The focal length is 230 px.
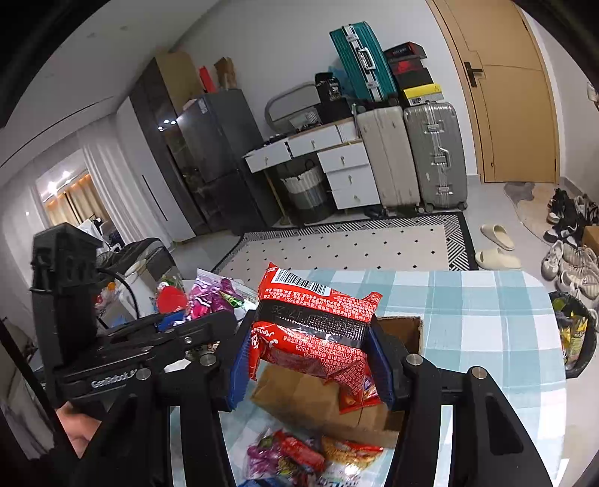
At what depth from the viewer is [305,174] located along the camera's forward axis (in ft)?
6.35

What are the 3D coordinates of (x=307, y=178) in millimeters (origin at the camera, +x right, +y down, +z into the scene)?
(-12, -707, 1958)

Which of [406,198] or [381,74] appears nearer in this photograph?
[381,74]

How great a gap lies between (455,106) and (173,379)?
2.33 metres

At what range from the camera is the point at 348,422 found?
0.30m

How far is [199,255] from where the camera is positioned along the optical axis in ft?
8.65

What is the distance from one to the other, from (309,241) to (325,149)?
78.2cm

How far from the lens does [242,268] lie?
2009 mm

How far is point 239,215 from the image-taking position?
247.5 centimetres

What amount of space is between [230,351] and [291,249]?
1.89m

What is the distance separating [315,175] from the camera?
1.98 metres

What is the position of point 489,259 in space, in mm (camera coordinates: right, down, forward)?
(1022, 5, 1001)

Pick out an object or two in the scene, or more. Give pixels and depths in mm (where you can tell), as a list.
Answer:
- black bin (575, 333)
- red snack packet (315, 322): 107 mm
- purple bag (213, 294)

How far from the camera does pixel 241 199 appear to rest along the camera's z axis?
7.529ft

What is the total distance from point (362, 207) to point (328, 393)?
6.386 ft

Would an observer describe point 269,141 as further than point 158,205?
No

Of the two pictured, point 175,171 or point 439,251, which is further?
point 175,171

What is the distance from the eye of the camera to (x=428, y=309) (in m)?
0.42
